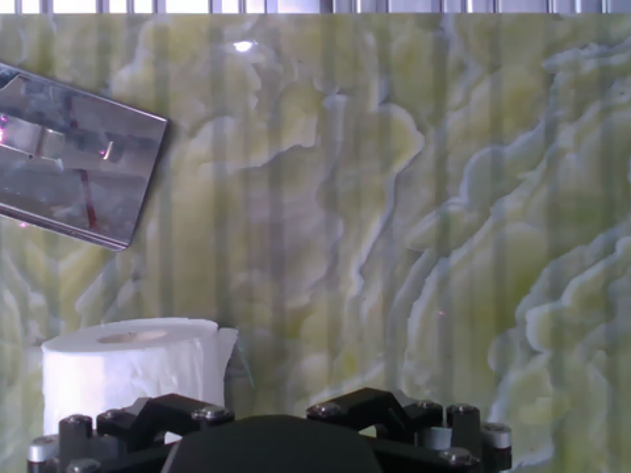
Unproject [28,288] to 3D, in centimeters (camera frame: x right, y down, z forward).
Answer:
(-20.4, 3.7, 41.2)

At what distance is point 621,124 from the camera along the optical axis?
0.444m

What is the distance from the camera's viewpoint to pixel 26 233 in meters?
0.412

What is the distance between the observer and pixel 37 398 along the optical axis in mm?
413

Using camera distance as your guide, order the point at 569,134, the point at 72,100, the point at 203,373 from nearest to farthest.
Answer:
the point at 203,373 → the point at 72,100 → the point at 569,134

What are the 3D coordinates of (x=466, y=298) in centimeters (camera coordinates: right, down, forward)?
(10.8, 4.5, 43.6)

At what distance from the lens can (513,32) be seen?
17.24 inches

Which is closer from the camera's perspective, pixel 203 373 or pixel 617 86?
pixel 203 373

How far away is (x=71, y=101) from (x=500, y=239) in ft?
1.051

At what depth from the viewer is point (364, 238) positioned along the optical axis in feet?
1.412

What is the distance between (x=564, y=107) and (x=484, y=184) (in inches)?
3.17

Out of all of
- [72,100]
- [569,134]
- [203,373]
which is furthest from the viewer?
[569,134]

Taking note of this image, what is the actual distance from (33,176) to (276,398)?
233mm

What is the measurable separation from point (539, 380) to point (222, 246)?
0.811 ft

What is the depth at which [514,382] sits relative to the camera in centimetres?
43.9

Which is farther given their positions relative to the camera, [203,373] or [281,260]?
[281,260]

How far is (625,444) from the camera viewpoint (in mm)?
445

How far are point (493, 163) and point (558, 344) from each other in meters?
0.138

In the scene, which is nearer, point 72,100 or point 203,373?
point 203,373

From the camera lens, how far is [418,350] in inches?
17.07

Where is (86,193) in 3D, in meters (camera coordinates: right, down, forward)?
(-0.162, -0.030, 0.411)

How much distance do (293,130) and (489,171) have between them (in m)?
0.144

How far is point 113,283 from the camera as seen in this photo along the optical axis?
41.7 centimetres
